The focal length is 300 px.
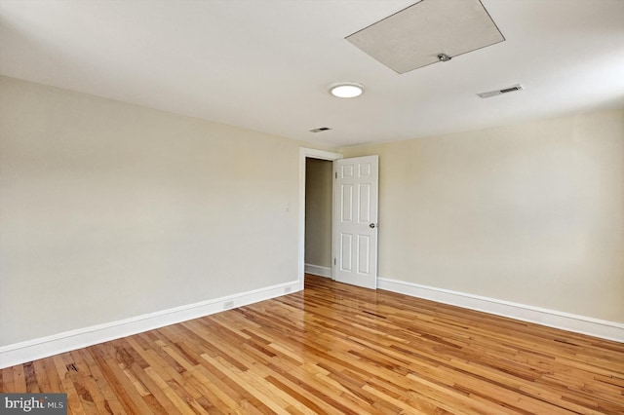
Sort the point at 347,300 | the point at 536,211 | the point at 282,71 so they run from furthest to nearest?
the point at 347,300
the point at 536,211
the point at 282,71

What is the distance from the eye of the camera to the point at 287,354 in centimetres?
272

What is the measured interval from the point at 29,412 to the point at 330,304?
301cm

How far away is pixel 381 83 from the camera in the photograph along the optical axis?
2506mm

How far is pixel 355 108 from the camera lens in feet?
10.4

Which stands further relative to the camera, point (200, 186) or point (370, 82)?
point (200, 186)

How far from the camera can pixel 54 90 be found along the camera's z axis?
2688mm

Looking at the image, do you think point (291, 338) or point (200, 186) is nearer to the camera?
point (291, 338)

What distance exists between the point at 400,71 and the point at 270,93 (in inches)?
45.1

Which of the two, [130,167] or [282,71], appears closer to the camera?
[282,71]

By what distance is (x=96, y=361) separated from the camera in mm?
2557

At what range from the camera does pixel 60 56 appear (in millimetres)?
2127

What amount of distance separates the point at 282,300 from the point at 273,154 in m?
2.10

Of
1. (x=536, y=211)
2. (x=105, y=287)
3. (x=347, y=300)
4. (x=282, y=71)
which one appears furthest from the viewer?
(x=347, y=300)

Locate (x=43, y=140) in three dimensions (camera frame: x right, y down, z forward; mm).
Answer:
(-2334, -580, 2641)

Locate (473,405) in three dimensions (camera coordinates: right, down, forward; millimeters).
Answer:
(1084, 1333, 2041)

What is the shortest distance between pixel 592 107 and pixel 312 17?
3191 millimetres

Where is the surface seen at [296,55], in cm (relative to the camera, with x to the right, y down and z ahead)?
(-10, -103, 206)

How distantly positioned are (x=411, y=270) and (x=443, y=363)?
209 centimetres

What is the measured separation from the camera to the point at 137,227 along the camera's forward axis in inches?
124

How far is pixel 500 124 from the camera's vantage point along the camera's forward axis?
373 centimetres

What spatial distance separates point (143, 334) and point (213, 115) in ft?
8.08

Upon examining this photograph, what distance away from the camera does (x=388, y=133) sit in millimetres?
4301
